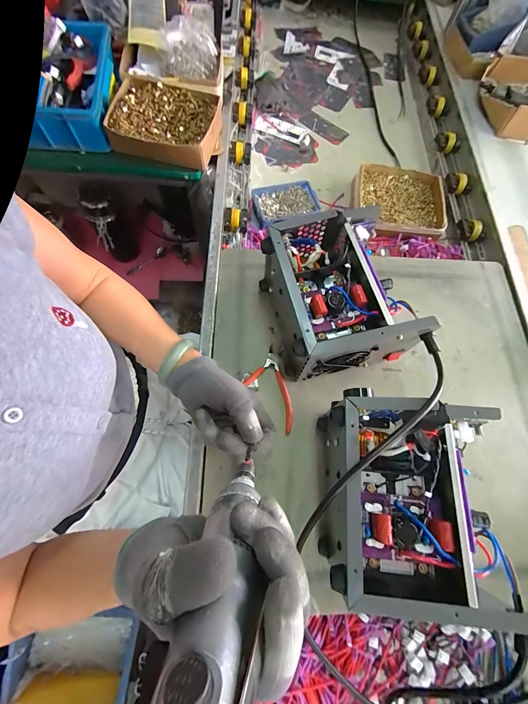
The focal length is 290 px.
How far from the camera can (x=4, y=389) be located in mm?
203

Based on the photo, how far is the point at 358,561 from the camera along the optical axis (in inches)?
11.37

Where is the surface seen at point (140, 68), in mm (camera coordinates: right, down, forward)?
(-285, -655, 667)

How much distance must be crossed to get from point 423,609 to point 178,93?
958 millimetres

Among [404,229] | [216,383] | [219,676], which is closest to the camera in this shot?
[219,676]

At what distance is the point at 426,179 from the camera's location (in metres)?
0.742

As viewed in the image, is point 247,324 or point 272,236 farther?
point 247,324

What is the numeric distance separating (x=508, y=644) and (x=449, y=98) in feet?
4.064

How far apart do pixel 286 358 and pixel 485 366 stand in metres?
0.370

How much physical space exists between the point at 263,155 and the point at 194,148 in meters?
0.278

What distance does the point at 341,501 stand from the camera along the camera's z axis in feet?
1.109

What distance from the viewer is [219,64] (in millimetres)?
712

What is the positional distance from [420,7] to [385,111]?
556 millimetres

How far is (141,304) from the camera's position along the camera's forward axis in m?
0.397

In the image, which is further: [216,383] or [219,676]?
[216,383]

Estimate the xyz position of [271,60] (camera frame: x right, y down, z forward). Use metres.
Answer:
(0.025, -0.950, 0.942)

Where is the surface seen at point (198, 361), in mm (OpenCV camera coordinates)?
(-81, 12, 353)

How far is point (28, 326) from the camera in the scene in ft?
0.718

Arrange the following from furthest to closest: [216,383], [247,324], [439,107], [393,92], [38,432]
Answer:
[393,92] → [439,107] → [247,324] → [216,383] → [38,432]

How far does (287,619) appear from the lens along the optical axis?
137 mm

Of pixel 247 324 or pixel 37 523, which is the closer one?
pixel 37 523

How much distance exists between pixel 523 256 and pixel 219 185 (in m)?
0.680

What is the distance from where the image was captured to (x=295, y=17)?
3.471ft
